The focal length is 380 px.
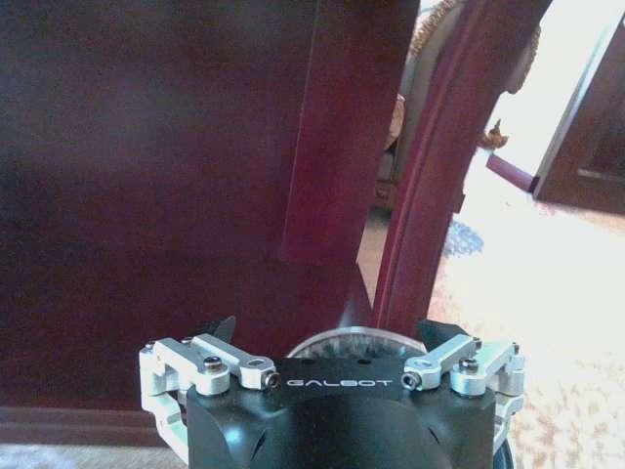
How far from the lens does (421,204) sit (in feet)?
1.54

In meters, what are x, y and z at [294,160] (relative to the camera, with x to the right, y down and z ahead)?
(-0.031, -0.162, 0.810)

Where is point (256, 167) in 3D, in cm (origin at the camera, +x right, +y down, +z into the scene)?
(-11.1, -14.7, 80.8)

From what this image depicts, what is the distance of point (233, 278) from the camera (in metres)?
0.82

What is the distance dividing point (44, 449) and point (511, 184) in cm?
218.6

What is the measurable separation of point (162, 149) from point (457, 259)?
90.7cm

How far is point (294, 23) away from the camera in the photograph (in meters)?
0.69

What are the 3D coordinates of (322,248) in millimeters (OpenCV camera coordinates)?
(33, 28, 906)

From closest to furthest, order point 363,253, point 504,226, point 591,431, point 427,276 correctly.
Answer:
point 427,276 → point 591,431 → point 363,253 → point 504,226

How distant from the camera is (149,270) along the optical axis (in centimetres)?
79.9

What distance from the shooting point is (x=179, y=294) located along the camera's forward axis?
750 millimetres

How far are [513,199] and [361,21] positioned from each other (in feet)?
4.68

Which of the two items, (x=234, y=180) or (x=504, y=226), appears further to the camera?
(x=504, y=226)

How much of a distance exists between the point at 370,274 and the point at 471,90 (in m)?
0.67

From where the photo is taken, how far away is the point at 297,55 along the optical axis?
71.7 cm

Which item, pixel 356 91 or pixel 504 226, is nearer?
pixel 356 91

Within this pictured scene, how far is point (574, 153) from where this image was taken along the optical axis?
1.74m

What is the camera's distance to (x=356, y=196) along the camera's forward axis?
0.86m

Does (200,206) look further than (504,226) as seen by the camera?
No

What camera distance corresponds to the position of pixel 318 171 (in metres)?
0.82

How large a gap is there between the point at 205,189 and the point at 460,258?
2.687 feet

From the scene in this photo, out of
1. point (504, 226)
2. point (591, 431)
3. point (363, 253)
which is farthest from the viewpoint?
point (504, 226)

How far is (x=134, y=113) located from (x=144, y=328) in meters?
0.41
